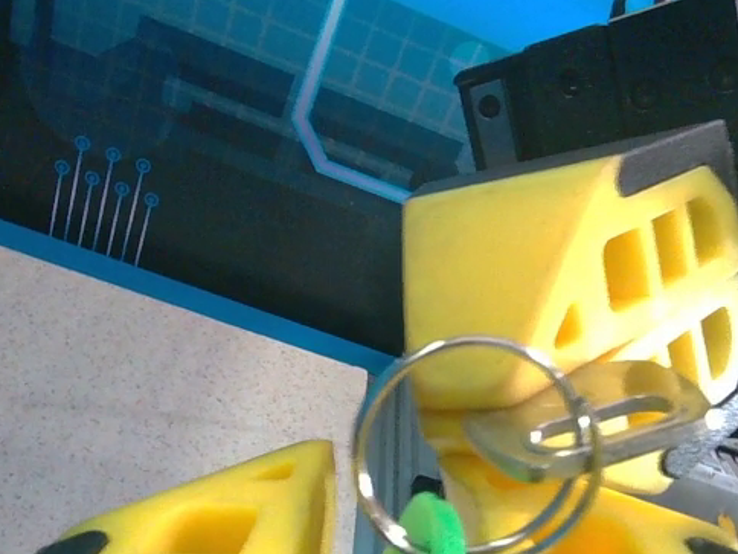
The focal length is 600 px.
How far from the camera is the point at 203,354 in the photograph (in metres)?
0.661

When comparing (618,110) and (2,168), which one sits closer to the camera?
(618,110)

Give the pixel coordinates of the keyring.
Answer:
(360,461)

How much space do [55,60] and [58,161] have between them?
11.8 centimetres

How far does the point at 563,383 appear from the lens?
2.65 inches

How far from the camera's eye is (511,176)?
0.282ft

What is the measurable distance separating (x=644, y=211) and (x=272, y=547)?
0.212ft

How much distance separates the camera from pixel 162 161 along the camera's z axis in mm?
699

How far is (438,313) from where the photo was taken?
8.0cm

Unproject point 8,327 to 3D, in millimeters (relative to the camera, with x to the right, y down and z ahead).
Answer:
(-354, 49, 591)

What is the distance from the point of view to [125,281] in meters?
0.731

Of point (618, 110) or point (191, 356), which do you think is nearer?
point (618, 110)

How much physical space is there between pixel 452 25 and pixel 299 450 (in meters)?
0.607

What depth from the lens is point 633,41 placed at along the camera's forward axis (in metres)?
0.119

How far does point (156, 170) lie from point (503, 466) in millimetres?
708

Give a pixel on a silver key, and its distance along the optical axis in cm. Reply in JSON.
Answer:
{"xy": [607, 412], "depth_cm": 6.7}

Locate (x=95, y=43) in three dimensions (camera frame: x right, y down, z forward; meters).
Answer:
(-0.297, -0.253, 0.640)

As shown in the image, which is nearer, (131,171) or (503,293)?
(503,293)

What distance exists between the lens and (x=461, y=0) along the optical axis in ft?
1.966
